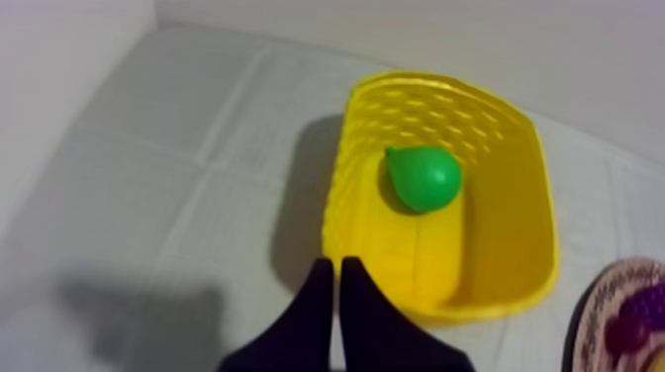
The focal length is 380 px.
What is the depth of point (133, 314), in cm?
31.4
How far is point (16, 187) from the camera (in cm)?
34.7
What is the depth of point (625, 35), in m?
0.365
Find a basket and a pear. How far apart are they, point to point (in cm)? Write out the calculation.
Basket: at (515, 247), depth ≈ 31.2 cm
Pear: at (424, 178), depth ≈ 36.3 cm
Difference in the image plane ≈ 9.8 cm
Depth difference = 36.3 - 31.2 = 5.1 cm
Total distance = √(difference in the image plane² + depth difference²) = √(9.8² + 5.1²) = 11.0 cm
